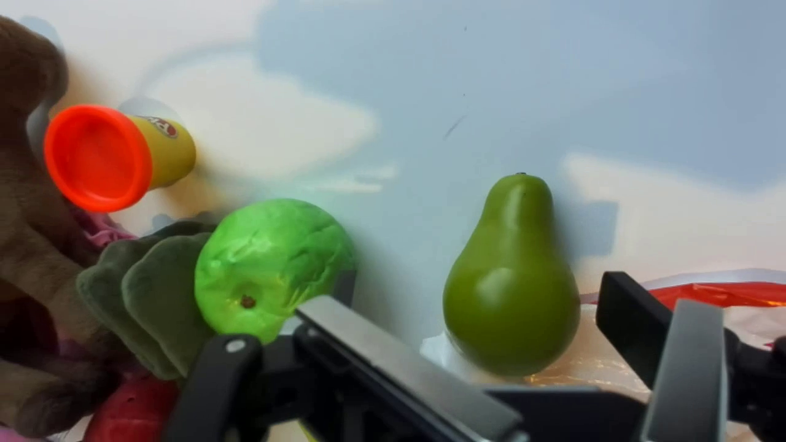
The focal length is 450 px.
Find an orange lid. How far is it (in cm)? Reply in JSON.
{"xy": [101, 158], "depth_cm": 22.0}
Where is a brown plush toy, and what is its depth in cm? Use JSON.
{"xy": [28, 233], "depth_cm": 23.1}
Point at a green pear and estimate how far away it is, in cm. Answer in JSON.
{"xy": [513, 288], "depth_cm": 19.4}
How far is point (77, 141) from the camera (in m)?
0.218
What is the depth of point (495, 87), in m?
0.231
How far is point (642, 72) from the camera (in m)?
0.219
